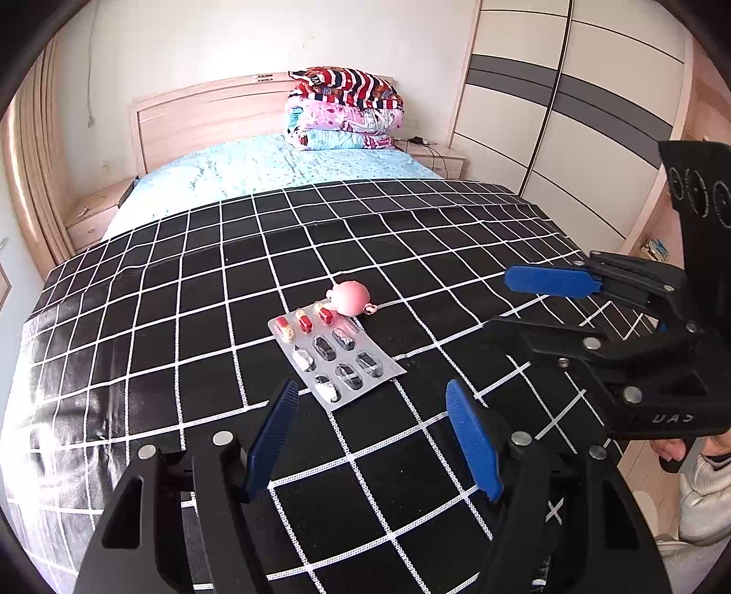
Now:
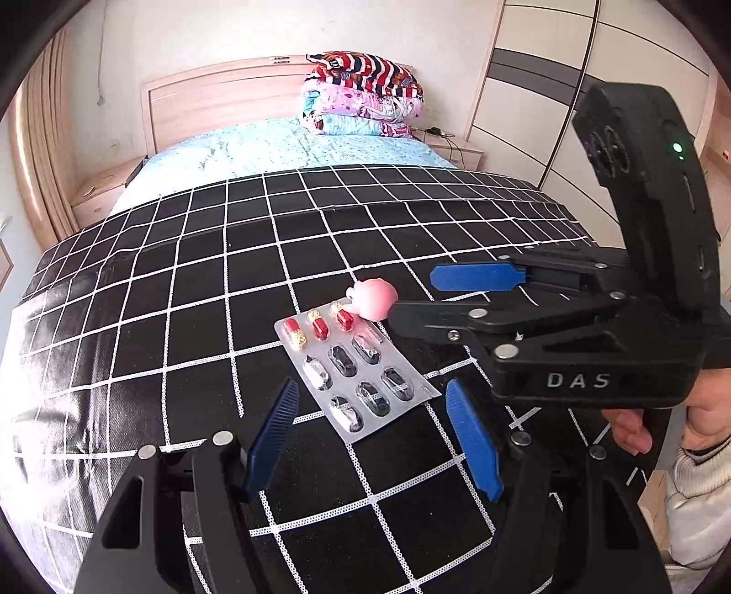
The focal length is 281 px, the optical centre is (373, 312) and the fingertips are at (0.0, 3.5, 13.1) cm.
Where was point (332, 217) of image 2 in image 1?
[315, 231]
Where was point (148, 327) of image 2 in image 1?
[158, 331]
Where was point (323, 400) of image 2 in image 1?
[309, 380]
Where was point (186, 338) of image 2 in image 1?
[194, 337]
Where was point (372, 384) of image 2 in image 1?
[348, 365]
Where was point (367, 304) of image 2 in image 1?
[344, 303]
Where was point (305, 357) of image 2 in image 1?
[293, 346]
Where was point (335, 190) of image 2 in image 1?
[317, 207]
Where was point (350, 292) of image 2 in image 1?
[329, 293]
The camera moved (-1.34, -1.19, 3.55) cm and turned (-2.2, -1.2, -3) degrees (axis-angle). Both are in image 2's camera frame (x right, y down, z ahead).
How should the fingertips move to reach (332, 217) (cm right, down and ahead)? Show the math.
Match in image 1: (315, 231)
Lens distortion: small
Corrected for the turn = (315, 231) rotated by (2.2, 1.2, 3) degrees = (325, 217)
Parallax in x = 325 - 332 = -7 px, too small to triangulate
Estimated depth ≈ 26.3 cm
Right of the camera ≈ -4.0 cm
Down from the camera ≈ -9.3 cm
From the fingertips = (right, down, depth) - fingertips = (-4.0, -9.3, 26.3) - (0.0, 3.5, 13.1) = (-4.0, -12.8, 13.2) cm
Between the fingers? no
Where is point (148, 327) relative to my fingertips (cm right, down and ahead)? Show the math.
Match in image 1: (158, 331)
Lens distortion: too large to triangulate
Estimated depth ≈ 15.0 cm
Right of the camera ≈ -15.8 cm
Down from the camera ≈ 1.1 cm
From the fingertips = (right, down, depth) - fingertips = (-15.8, 1.1, 15.0) - (0.0, 3.5, 13.1) = (-15.8, -2.4, 1.9) cm
Between the fingers? no
